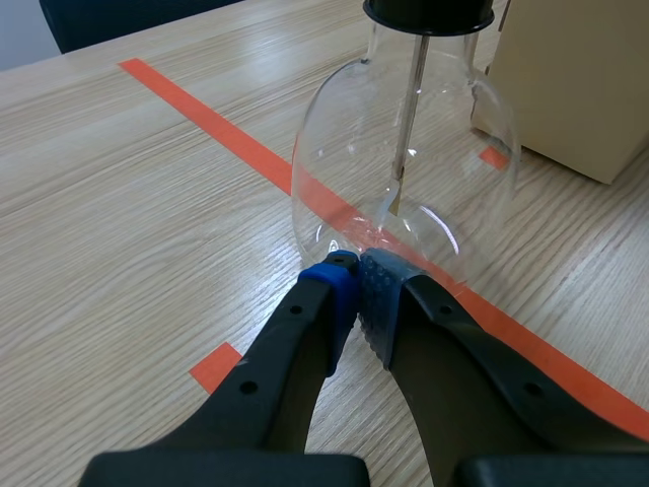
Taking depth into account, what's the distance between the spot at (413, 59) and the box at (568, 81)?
16 centimetres
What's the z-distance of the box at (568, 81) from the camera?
22 centimetres
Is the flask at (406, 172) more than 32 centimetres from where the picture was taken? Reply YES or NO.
NO
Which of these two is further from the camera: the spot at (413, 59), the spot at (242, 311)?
the spot at (242, 311)
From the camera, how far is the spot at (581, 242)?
21 centimetres
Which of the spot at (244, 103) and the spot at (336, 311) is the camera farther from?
the spot at (244, 103)
